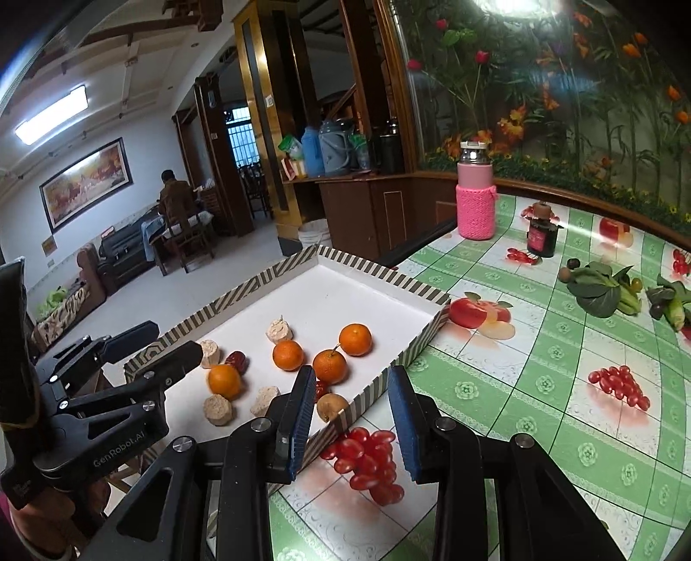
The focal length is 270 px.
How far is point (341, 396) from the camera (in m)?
0.212
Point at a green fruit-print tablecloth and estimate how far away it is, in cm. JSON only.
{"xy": [540, 389], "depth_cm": 19.3}
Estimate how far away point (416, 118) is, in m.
1.149
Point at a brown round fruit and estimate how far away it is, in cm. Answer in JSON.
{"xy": [331, 406], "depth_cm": 19.9}
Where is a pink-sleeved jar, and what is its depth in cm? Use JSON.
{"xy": [476, 196], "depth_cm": 40.7}
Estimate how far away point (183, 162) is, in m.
3.657
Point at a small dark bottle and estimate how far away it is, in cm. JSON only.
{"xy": [541, 231], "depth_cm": 35.6}
